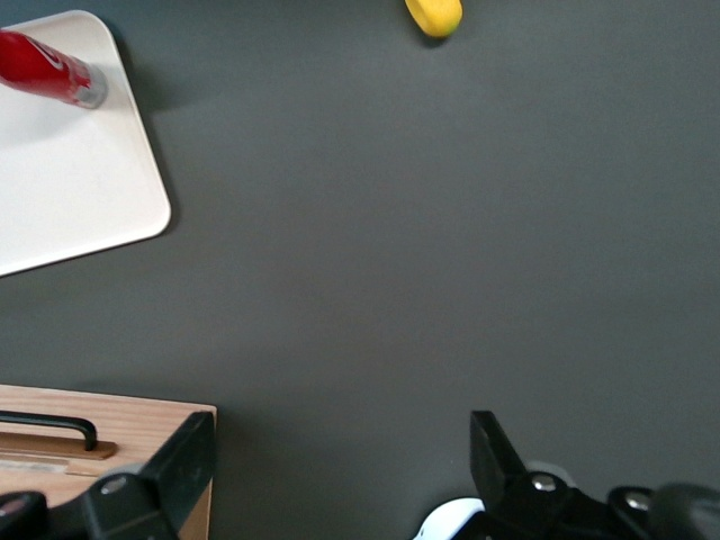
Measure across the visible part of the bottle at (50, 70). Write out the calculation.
Physical size ≈ 4.7 cm
Edge pixels: (42, 95), (57, 51)
Size in pixels = √((57 - 42)² + (95 - 51)²) = 46 px
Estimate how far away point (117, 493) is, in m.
0.093
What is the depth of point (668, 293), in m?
0.601
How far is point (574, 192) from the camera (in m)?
0.566
